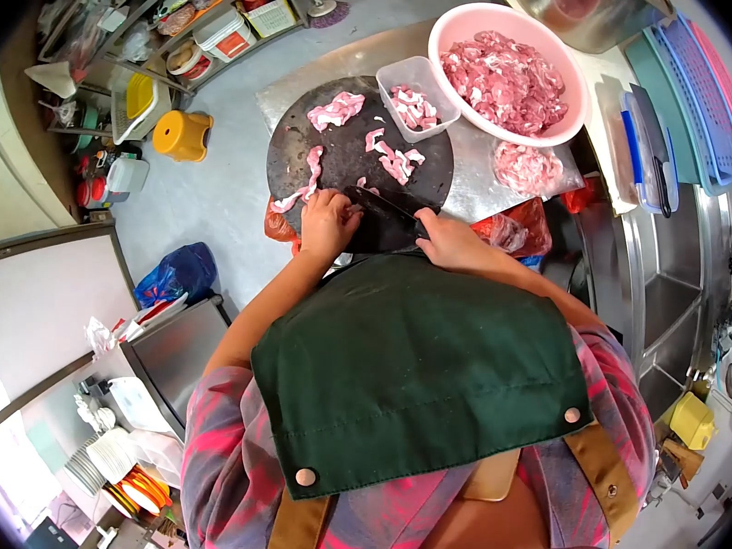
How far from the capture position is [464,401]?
6.44 inches

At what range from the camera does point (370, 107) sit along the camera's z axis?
0.465 metres

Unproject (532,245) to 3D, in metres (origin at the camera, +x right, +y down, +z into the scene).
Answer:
(0.578, -0.103, 0.851)

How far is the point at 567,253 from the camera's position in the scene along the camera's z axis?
1.122 metres

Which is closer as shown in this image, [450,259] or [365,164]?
[450,259]

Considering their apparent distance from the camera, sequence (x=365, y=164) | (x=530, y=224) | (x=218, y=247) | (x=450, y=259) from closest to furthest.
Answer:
(x=450, y=259), (x=365, y=164), (x=530, y=224), (x=218, y=247)

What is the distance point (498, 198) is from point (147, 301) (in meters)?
1.542

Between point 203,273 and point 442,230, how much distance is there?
130.2cm

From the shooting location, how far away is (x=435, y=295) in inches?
8.90

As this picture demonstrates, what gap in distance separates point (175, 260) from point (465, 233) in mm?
1310

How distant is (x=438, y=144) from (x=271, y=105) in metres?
0.357

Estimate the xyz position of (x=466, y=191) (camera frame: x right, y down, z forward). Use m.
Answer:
(0.200, -0.167, 0.518)

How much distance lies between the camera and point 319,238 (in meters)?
0.417

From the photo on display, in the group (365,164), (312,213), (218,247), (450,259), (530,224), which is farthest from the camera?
(218,247)

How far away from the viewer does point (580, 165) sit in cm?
84.5

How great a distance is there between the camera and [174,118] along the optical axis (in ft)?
3.376

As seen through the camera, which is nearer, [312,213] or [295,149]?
[312,213]

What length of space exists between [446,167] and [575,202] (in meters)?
0.483

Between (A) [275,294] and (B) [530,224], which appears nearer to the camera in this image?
(A) [275,294]

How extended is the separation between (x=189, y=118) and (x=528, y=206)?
1584mm

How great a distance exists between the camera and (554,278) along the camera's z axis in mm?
1072

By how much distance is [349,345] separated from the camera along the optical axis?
0.654 feet

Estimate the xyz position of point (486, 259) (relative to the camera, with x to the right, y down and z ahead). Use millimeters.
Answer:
(159, -20, 348)
